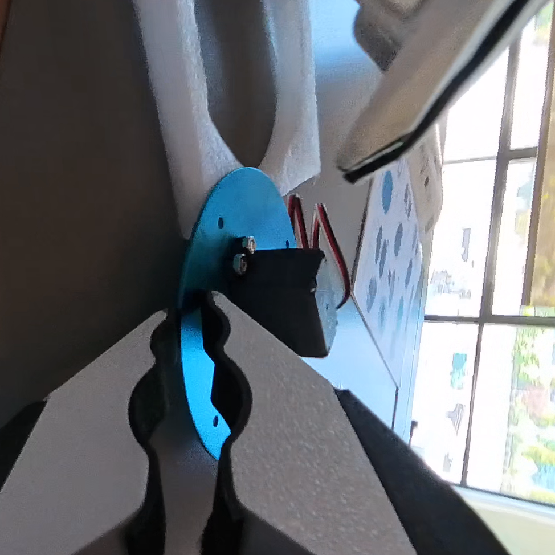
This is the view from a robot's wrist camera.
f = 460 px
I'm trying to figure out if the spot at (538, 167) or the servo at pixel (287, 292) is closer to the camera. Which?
servo at pixel (287, 292)

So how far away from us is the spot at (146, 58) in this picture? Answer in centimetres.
15.0

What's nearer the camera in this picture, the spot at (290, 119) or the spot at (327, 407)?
spot at (327, 407)

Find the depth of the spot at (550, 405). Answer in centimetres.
329.8

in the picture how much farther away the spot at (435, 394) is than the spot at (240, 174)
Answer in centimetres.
339.0

